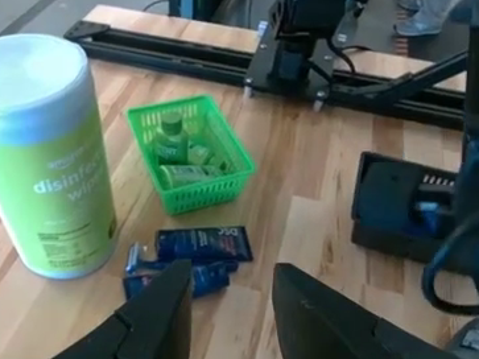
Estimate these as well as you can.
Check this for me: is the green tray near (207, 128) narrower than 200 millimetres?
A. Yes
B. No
A

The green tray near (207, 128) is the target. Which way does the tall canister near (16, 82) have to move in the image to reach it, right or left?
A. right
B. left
A

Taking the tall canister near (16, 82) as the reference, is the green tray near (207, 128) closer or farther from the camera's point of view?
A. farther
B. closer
A

